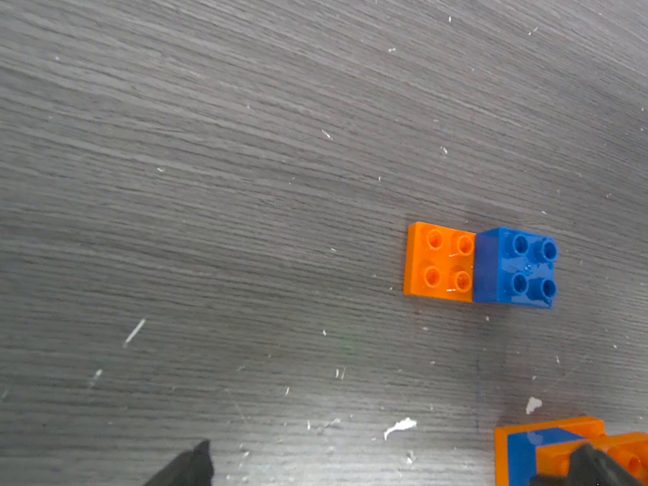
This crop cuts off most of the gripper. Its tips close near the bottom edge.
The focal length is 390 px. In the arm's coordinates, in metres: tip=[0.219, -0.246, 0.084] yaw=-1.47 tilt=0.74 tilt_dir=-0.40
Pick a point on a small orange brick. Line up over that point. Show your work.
Small orange brick: at (440, 248)
Where the gripper would land: (309, 414)
Gap right in the picture ≈ 0.058 m
Gap up in the picture ≈ 0.067 m
Picture right, in the arm's axes = (cos(yaw), sin(yaw)) = (cos(-1.47), sin(-1.47)) = (0.101, -0.995)
Picture up, in the arm's axes = (-sin(yaw), cos(yaw)) = (0.995, 0.101)
Move = gap right × picture right + gap up × picture up = 0.058 × (0.101, -0.995) + 0.067 × (0.995, 0.101) = (0.073, -0.051) m
Goal = tip + move = (0.219, -0.246) + (0.073, -0.051) = (0.292, -0.297) m
Length of the move = √(0.073² + (-0.051)²) = 0.089 m
Lined up to begin with (within 0.02 m)? 0.089 ≥ 0.02, so no
